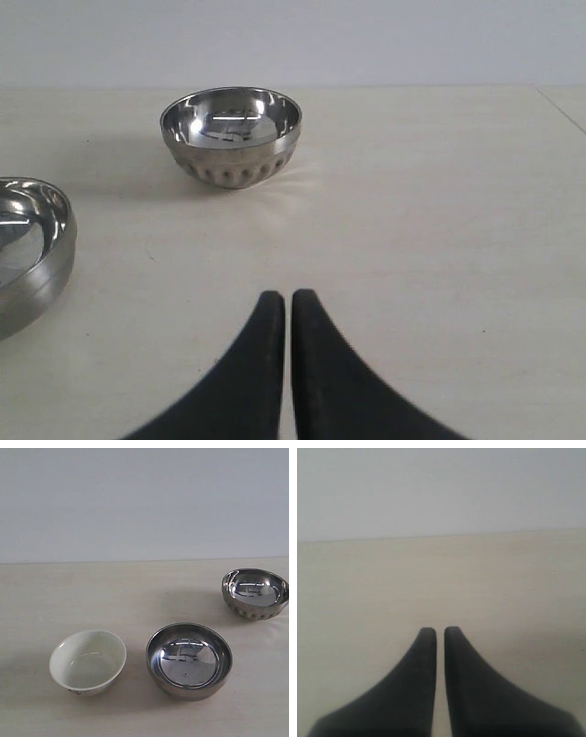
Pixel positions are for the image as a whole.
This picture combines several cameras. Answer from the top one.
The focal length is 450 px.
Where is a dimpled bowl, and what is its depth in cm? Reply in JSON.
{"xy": [231, 135], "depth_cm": 46.5}
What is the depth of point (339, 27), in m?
0.613
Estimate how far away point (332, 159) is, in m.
0.505
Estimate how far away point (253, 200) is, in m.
0.442
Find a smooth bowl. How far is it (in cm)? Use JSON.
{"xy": [27, 248], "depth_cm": 36.7}
